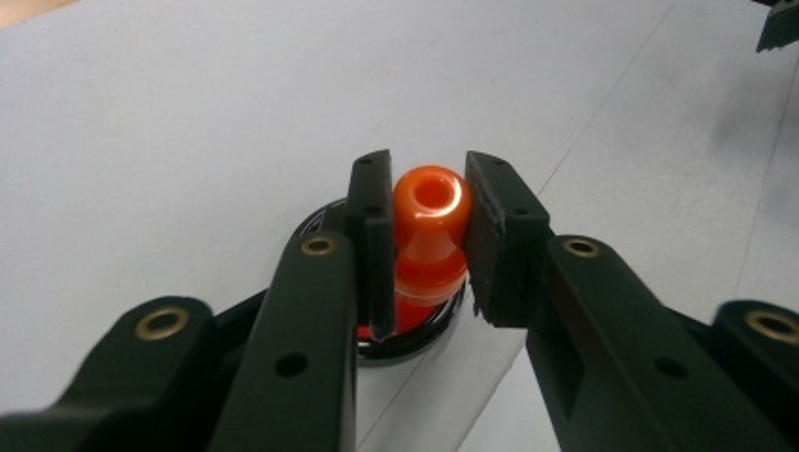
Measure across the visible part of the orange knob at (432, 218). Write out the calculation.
Actual size ≈ 3.7 cm
Edges: (432, 166), (432, 304)
Size in the image = 304 − 166 = 138 px
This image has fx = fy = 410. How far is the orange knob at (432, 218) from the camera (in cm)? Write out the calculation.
Distance = focal length × actual size ÷ size in the image = 410 × 3.7 ÷ 138 = 11.0 cm
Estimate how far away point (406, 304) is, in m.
0.144
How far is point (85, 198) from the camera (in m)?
0.173
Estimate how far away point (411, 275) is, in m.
0.107
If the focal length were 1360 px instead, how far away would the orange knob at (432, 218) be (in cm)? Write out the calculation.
Distance = focal length × actual size ÷ size in the image = 1360 × 3.7 ÷ 138 = 36.5 cm
